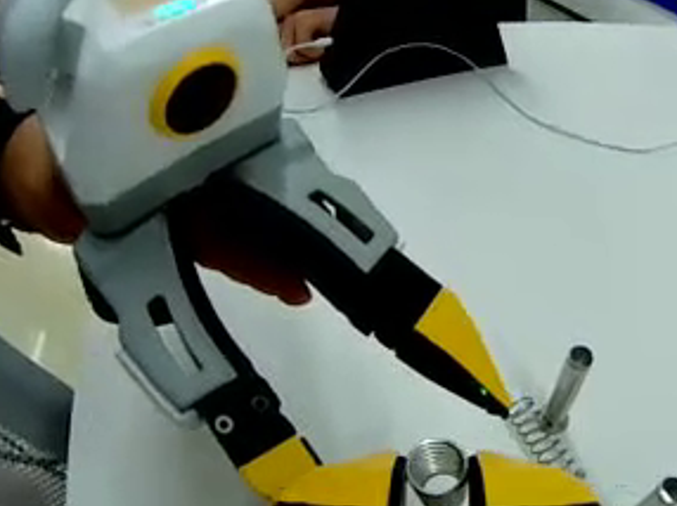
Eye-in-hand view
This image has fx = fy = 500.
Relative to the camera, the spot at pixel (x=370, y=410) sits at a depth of 0.25 m.
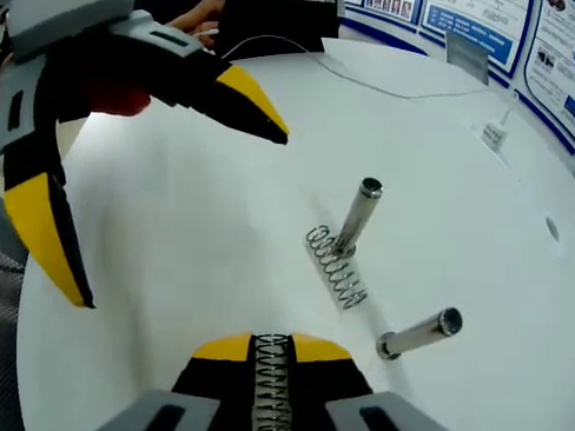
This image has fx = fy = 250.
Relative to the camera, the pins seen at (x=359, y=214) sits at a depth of 0.12 m.
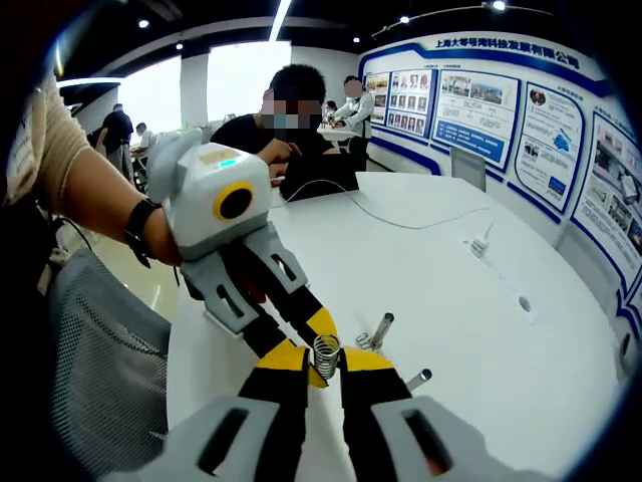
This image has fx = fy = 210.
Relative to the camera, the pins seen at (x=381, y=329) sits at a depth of 0.21 m.
